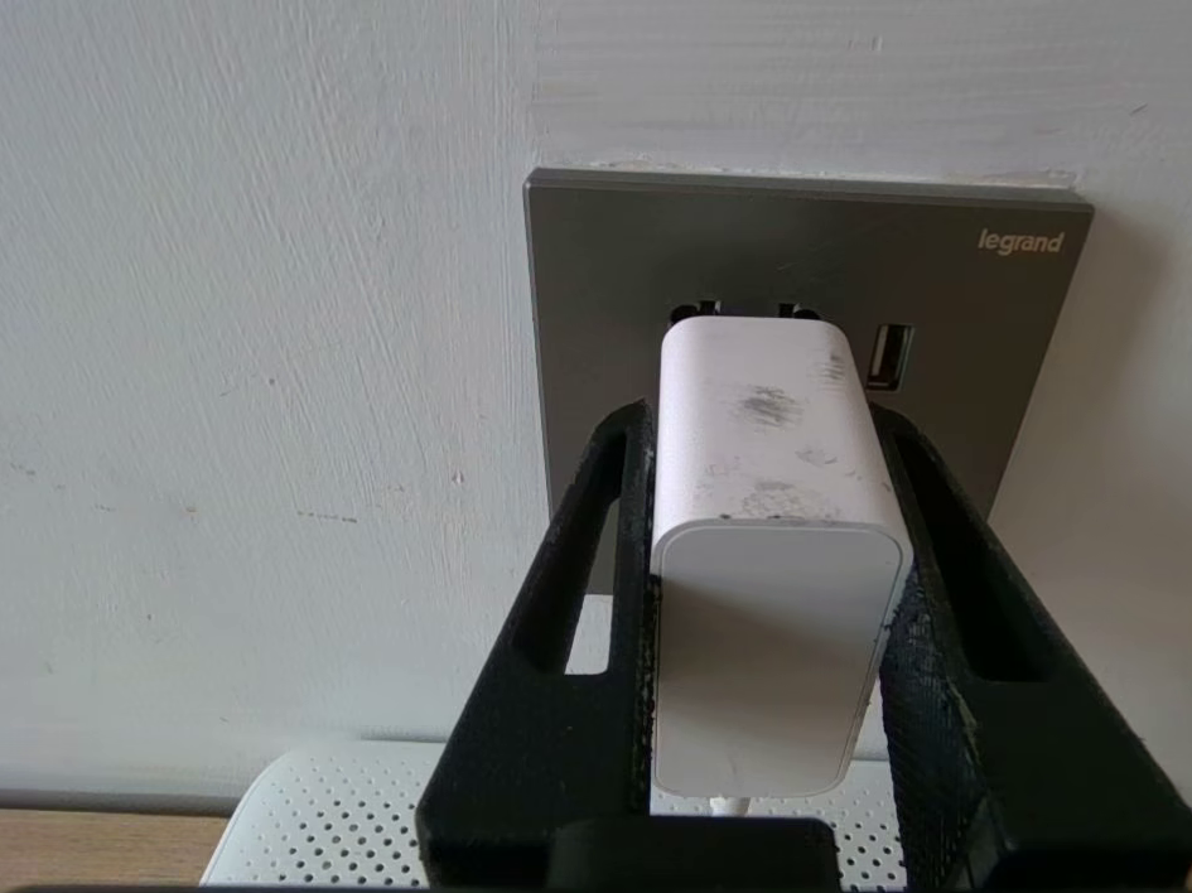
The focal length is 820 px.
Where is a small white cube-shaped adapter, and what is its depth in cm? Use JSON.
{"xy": [781, 550], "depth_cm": 9.0}
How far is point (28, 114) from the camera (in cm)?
12.3
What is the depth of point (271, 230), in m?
0.133
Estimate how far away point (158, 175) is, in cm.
12.8
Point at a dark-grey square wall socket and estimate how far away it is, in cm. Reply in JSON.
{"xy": [932, 266], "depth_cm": 12.3}
